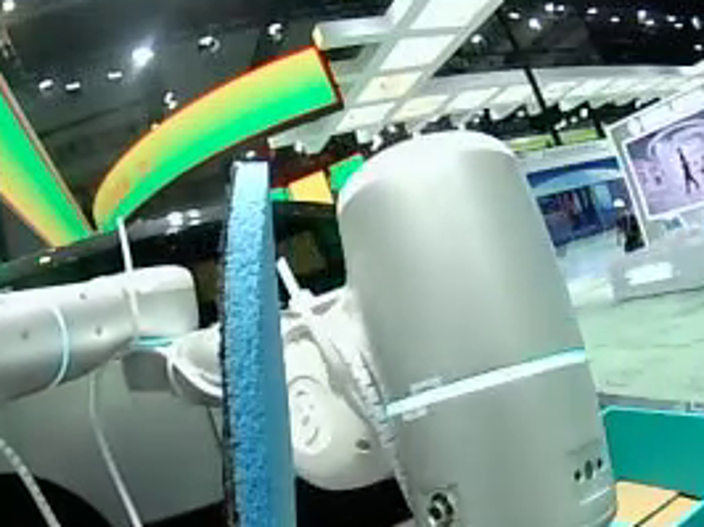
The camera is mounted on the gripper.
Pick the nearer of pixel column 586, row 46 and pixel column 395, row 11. Pixel column 395, row 11
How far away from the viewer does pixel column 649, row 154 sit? 24 feet
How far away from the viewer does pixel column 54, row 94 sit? 21 feet
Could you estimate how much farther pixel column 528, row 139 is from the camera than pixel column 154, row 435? 20 feet
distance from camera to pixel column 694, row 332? 14 feet
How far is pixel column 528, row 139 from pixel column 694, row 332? 16 feet
